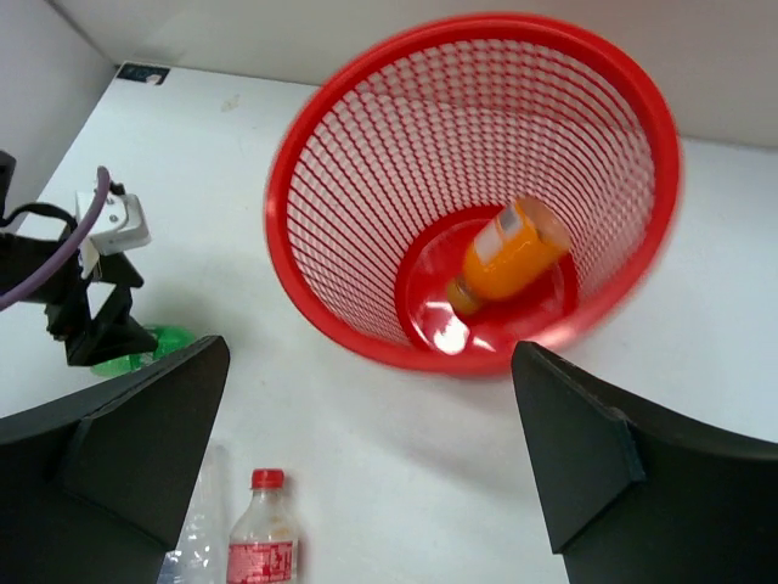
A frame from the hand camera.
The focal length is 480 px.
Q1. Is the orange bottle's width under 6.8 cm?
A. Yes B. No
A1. A.

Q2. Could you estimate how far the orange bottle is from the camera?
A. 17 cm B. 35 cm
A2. B.

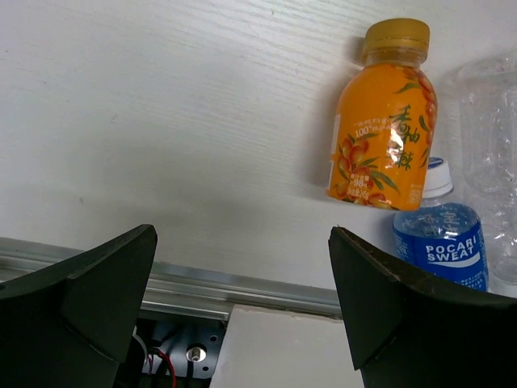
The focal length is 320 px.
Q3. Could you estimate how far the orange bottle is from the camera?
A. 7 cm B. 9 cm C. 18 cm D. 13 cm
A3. C.

